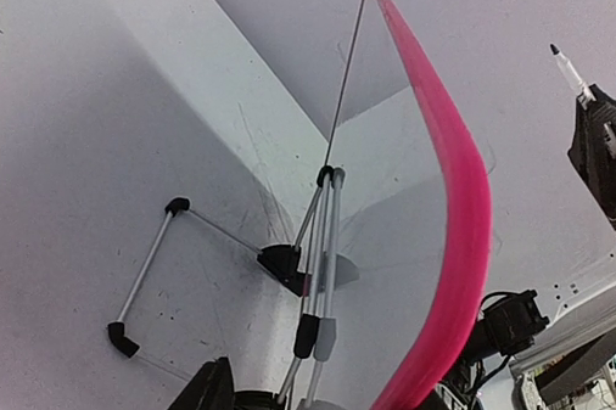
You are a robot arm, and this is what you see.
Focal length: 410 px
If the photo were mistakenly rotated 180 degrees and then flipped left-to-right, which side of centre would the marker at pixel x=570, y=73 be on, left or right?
right
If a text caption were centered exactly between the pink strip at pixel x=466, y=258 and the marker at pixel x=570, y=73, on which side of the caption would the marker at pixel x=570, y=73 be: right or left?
right
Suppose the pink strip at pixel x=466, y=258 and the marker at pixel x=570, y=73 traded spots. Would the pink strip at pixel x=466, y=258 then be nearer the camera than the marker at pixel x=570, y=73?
no
